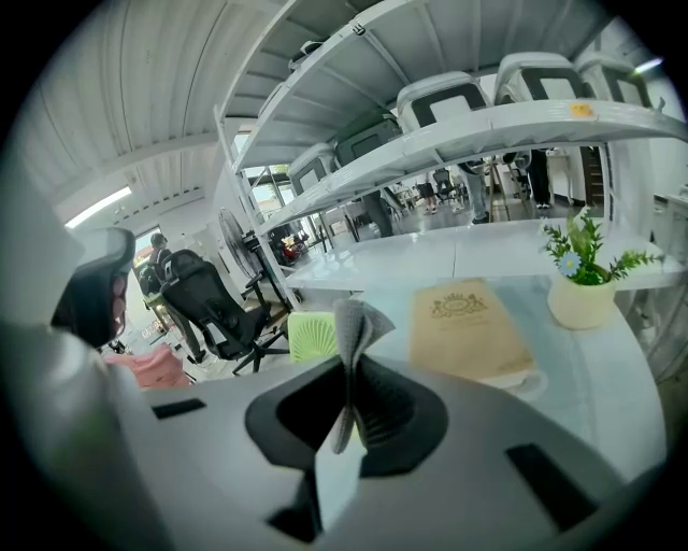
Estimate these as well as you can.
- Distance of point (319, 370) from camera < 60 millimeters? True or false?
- False.
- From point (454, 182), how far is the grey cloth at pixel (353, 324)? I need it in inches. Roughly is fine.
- 216 inches.
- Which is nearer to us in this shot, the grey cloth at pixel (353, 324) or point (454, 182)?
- The grey cloth at pixel (353, 324).
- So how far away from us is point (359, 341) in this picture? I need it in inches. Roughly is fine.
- 4 inches.
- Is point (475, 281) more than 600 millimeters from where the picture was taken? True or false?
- False.
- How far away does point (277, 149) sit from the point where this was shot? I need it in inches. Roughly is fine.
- 31 inches.
